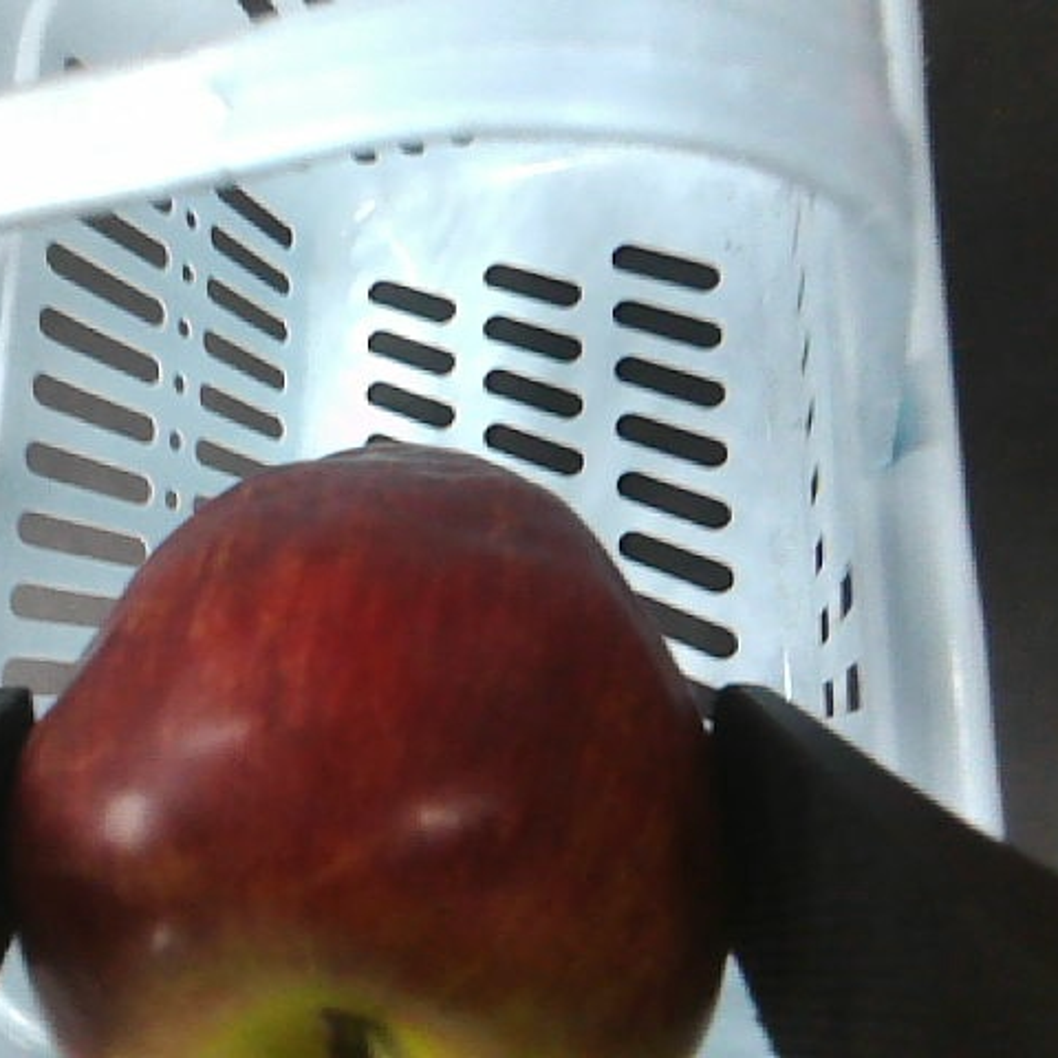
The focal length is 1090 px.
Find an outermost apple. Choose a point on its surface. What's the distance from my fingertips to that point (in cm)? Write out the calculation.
Where the fingertips would meet: at (375, 770), depth ≈ 12.0 cm
Outermost apple: at (366, 776), depth ≈ 8.9 cm
Ahead = object depth - fingertip depth = 8.9 - 12.0 = -3.1 cm
Right of the fingertips ≈ -0.1 cm
Down from the fingertips ≈ -0.7 cm
Total distance = √(ahead² + right² + down²) = √((-3.1)² + (-0.1)² + (-0.7)²) = 3.2 cm
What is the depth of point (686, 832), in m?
0.102
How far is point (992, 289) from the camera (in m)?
0.313
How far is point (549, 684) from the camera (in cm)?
9.5
